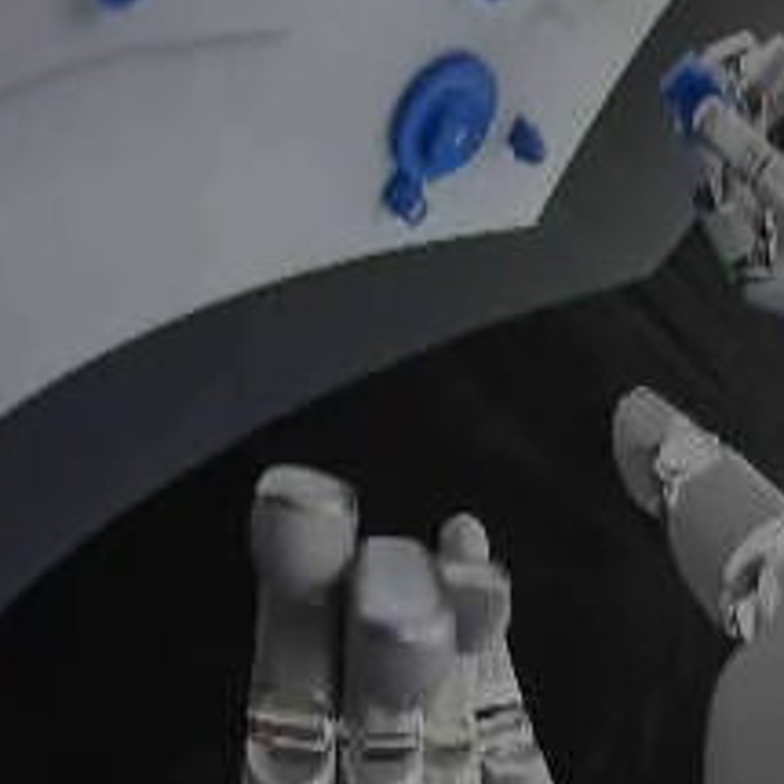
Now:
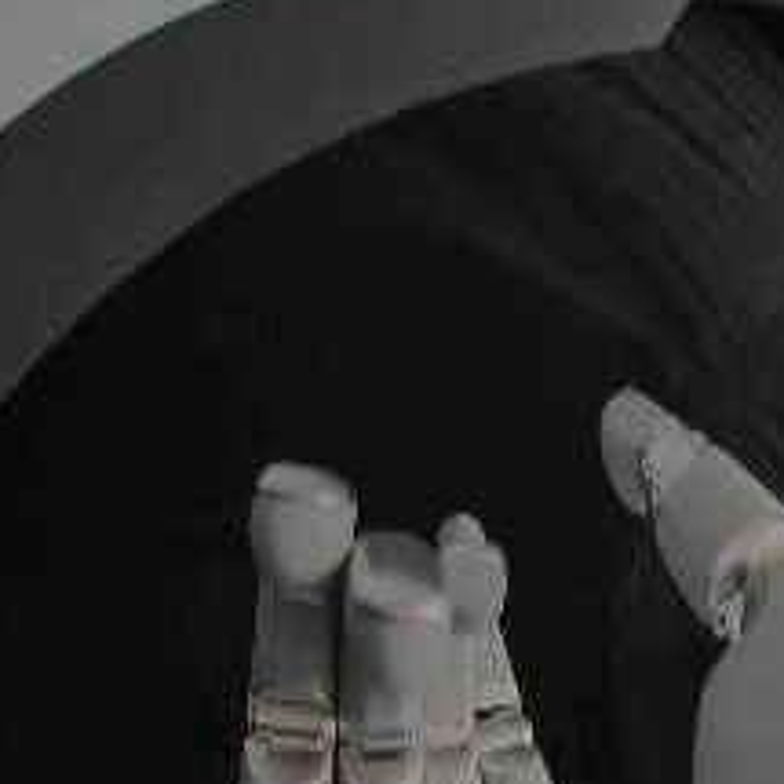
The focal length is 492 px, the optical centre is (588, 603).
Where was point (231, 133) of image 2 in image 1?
[275, 374]
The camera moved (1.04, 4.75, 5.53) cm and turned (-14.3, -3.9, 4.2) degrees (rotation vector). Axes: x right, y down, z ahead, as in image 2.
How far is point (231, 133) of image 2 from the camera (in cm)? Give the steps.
Same point in image 1: (275, 374)
Lens distortion: too large to triangulate
Estimated depth ≈ 18.2 cm
